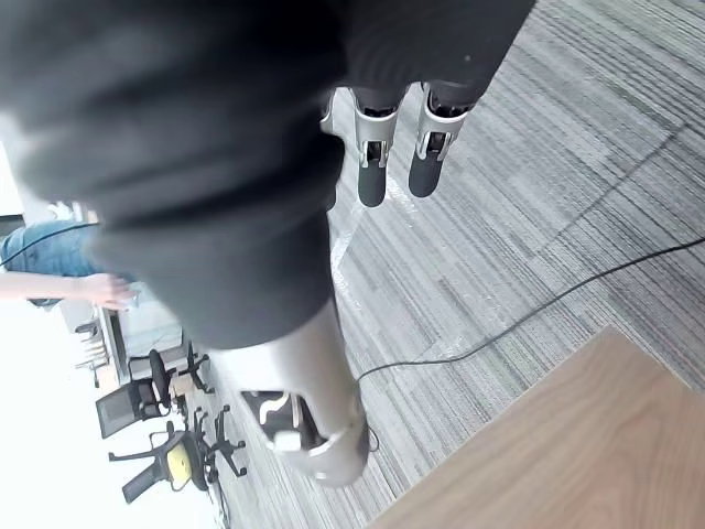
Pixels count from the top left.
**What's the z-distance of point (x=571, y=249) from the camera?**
approximately 600 mm

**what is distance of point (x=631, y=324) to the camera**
approximately 551 mm

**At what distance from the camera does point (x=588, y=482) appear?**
approximately 324 mm

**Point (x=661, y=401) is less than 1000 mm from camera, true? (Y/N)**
Y

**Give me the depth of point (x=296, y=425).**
approximately 72 mm

